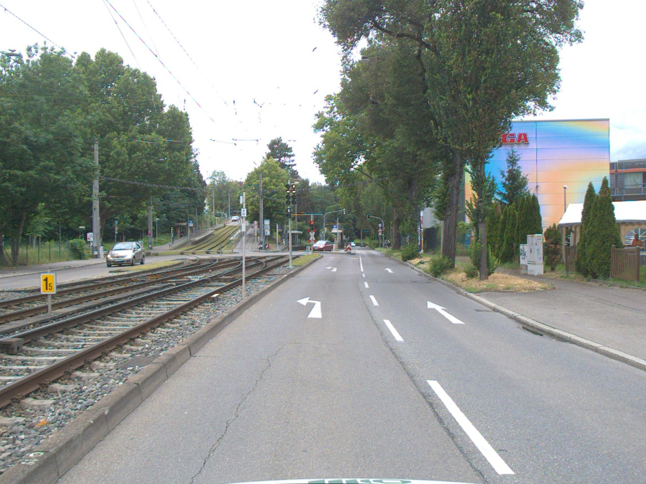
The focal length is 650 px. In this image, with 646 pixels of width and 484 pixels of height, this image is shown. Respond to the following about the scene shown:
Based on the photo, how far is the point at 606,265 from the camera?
2138 cm

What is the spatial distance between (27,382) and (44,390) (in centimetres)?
86

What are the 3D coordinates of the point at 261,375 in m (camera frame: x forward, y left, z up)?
(7.55, 0.72, -1.47)

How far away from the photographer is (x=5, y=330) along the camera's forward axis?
1092cm

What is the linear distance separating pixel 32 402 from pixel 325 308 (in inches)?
394

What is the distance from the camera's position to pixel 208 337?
9641 mm

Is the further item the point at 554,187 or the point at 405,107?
the point at 554,187

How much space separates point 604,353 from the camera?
389 inches

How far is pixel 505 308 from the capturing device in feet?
52.4

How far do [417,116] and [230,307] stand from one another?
17.0 metres

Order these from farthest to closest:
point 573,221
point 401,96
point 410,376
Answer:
1. point 573,221
2. point 401,96
3. point 410,376

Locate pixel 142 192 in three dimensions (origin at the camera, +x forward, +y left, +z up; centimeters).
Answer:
(7209, 1995, 519)

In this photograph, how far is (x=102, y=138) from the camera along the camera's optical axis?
71791 millimetres

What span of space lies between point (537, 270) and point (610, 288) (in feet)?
23.5

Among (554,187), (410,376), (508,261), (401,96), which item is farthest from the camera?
(554,187)

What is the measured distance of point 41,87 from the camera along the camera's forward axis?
4265 cm

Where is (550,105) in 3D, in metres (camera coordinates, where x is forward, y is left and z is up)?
(29.29, -10.22, 5.86)

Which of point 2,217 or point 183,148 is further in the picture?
point 183,148

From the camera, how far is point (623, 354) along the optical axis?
9.37 metres

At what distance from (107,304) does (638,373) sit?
1179 centimetres

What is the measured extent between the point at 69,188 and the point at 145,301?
1119 inches

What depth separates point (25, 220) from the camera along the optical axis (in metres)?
45.0

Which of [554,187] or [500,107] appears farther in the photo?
[554,187]
